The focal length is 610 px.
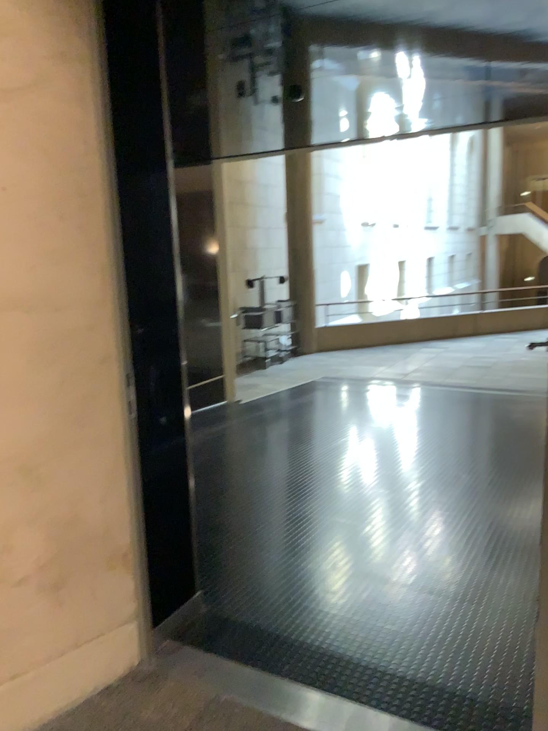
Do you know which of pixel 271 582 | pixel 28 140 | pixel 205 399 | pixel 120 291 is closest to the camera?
pixel 28 140

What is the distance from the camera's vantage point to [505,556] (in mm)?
3057

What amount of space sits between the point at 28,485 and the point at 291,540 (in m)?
1.68

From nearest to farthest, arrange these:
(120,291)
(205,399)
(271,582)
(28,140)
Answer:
(28,140) → (120,291) → (205,399) → (271,582)

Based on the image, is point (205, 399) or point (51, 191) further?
point (205, 399)

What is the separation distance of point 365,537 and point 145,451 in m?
1.57

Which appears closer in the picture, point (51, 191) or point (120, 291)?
point (51, 191)

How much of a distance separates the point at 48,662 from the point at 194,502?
0.81 meters

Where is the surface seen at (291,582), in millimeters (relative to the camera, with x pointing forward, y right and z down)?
(2828, 85, 1042)

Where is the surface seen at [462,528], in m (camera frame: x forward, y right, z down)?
(3.37, 1.05, 0.94)

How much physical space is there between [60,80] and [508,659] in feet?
8.28

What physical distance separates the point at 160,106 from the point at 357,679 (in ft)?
7.03

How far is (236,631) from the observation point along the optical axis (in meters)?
2.45

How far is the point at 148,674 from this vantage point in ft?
7.26

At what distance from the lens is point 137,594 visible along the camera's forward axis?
2.28 meters

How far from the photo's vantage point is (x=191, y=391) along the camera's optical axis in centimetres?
247

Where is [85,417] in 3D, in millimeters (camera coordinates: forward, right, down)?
(2043, -626, 199)

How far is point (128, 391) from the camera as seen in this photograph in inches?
84.5

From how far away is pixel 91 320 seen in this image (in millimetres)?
2027

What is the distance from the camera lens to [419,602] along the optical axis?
264cm

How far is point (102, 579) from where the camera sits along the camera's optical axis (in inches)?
85.2

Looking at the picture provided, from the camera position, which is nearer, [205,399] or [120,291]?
[120,291]

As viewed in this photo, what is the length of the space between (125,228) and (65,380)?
1.85 ft
